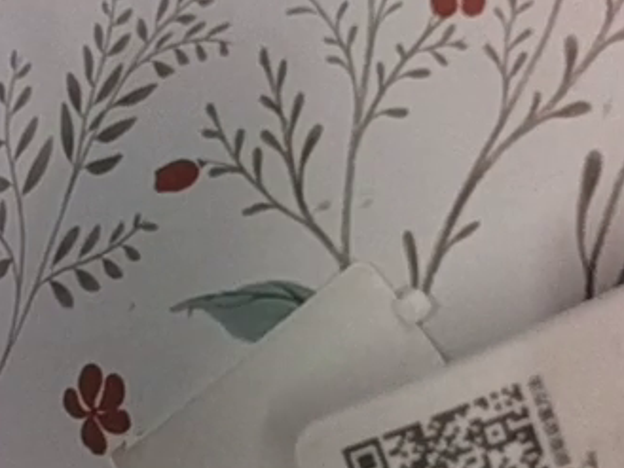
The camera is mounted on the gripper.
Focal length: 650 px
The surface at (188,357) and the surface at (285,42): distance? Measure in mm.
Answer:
60
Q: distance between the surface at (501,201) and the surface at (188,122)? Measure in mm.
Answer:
59
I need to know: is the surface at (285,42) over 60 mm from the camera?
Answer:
yep
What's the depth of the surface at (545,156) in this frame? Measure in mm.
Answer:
100
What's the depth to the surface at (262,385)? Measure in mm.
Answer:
109
